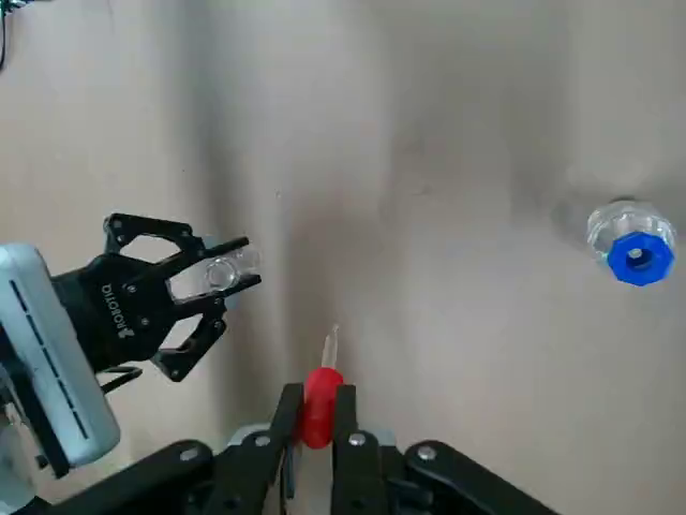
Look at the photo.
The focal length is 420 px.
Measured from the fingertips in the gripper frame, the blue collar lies 213 mm to the right, 41 mm up and 133 mm forward.
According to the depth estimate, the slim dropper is 141 mm from the camera.
